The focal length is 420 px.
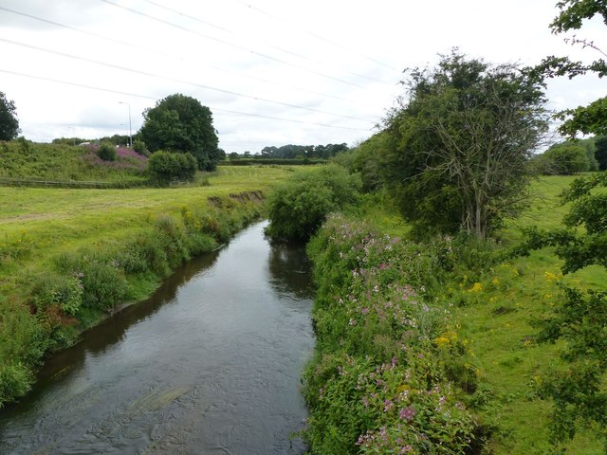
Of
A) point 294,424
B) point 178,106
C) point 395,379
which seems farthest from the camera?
point 178,106

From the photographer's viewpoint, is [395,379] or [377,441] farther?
[395,379]

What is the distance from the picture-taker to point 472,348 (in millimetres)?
11031

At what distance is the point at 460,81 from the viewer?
63.9 ft

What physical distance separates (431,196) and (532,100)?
5.86 m

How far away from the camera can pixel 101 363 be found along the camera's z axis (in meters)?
14.3

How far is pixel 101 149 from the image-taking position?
193ft

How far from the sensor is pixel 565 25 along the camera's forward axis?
18.1 feet

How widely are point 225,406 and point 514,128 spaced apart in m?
16.0

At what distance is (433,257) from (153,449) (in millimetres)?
11989

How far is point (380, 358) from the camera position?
10.3m

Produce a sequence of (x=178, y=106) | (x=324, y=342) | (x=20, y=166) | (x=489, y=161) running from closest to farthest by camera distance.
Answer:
(x=324, y=342) < (x=489, y=161) < (x=20, y=166) < (x=178, y=106)

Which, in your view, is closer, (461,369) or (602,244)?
(602,244)

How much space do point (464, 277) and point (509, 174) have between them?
5.80m

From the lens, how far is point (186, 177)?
200 ft

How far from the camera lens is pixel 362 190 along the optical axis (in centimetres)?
4550

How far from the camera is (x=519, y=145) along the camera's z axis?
18.2 meters

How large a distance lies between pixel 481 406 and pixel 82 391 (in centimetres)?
1112

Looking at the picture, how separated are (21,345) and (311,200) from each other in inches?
829

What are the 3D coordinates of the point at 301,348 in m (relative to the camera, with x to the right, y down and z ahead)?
(-0.09, 4.34, 14.92)

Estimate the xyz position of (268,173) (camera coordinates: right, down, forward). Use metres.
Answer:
(-6.35, -9.83, 76.25)

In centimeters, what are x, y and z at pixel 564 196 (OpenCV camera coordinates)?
(380, -45, 604)
